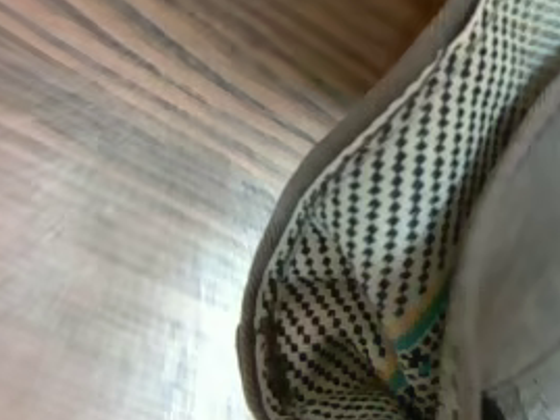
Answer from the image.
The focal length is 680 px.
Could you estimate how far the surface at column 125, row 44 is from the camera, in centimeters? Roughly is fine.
11 cm, roughly.

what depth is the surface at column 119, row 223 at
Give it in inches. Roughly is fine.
Roughly 5 in.

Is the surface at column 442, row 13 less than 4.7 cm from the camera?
no

